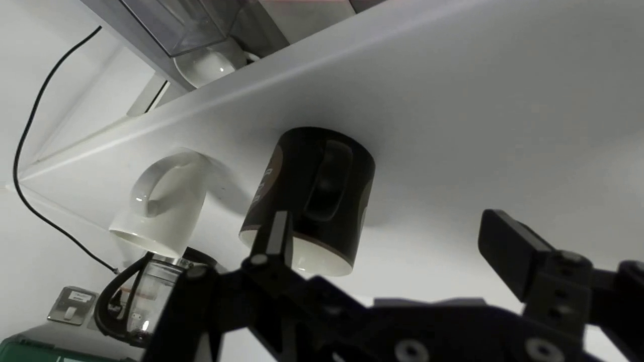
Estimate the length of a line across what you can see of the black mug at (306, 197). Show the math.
Physical span ≈ 8.2 cm
Edges: (260, 183), (363, 215)
Apparent span = √((363 − 260)² + (215 − 183)²) = 108 px
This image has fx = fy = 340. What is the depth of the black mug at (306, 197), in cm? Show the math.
Distance = focal length × physical span / apparent span = 340 × 8.2 / 108 = 25.8 cm
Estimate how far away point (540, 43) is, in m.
0.16
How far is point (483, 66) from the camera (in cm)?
17.7
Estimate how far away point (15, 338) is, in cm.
81.9
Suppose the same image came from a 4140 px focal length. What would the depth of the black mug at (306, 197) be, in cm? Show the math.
Distance = focal length × physical span / apparent span = 4140 × 8.2 / 108 = 314.3 cm
